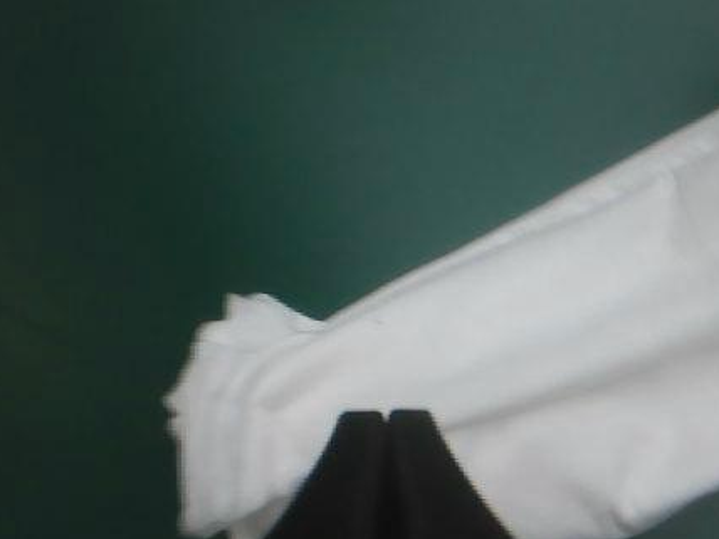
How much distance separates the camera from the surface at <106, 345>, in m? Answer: 0.360 meters
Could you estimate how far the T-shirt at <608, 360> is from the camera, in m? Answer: 0.287 meters
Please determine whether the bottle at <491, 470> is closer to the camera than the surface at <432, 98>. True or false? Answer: The camera can't see the bottle from here.
